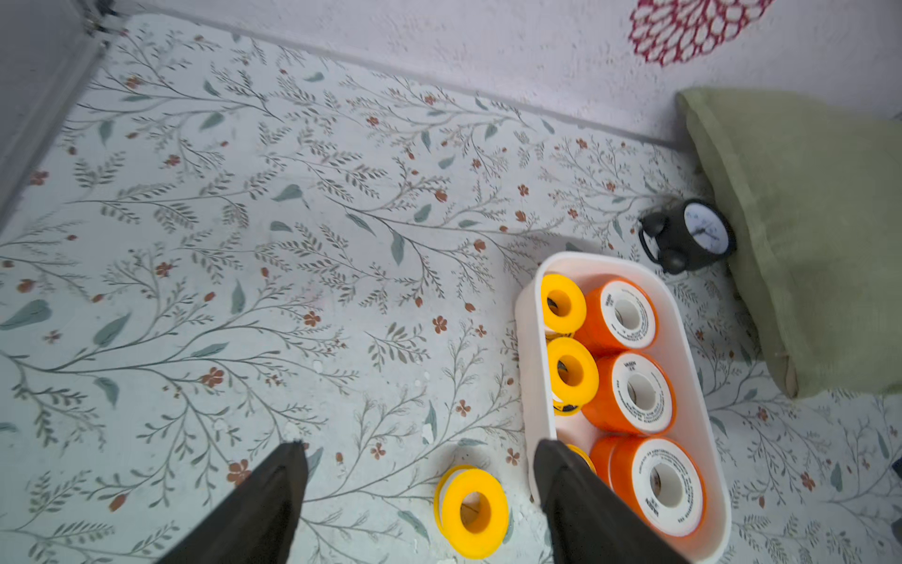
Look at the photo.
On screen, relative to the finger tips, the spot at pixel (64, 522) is lower.
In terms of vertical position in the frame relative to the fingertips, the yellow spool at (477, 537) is further down.
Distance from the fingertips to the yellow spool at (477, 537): 21.2cm.
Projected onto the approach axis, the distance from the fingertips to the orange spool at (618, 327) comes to 19.7cm.
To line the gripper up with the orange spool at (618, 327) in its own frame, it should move 18.8cm right and 9.4cm down.
